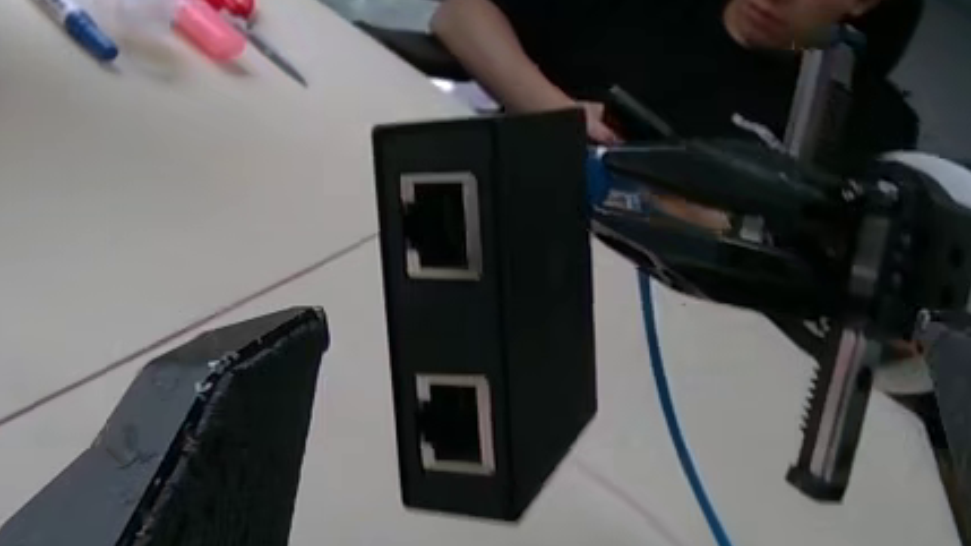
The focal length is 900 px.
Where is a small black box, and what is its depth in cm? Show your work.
Location: (483, 198)
Opposite edges: (477, 119), (508, 519)
Apparent span = sqrt((508 - 477)^2 + (519 - 119)^2) = 401 px
Real span: about 5.6 cm
Depth = focal length * real span / apparent span = 900 * 5.6 / 401 = 12.6 cm
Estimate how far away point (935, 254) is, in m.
0.21
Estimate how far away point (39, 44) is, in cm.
44.9
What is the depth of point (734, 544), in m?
0.39
